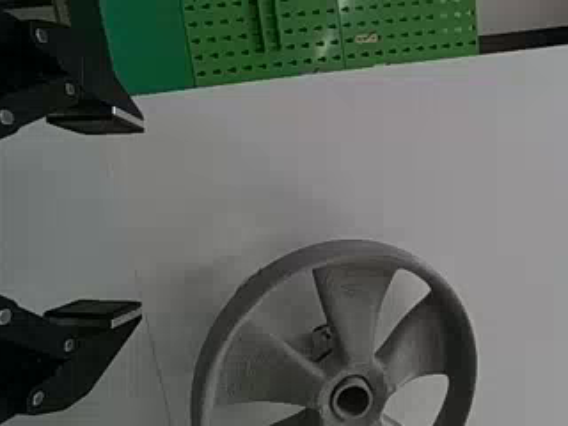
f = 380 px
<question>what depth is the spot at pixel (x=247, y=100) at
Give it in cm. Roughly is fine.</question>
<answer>Around 41 centimetres</answer>
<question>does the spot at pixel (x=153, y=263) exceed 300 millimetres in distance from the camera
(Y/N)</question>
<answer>Y</answer>
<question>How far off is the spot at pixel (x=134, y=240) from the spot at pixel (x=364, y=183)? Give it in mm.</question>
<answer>Around 263 millimetres</answer>
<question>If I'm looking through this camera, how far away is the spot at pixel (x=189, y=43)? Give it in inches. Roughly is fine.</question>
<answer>Around 44 inches</answer>
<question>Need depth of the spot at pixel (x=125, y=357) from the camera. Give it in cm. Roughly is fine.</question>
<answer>Around 44 centimetres</answer>
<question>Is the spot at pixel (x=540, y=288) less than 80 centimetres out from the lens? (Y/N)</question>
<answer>Y</answer>
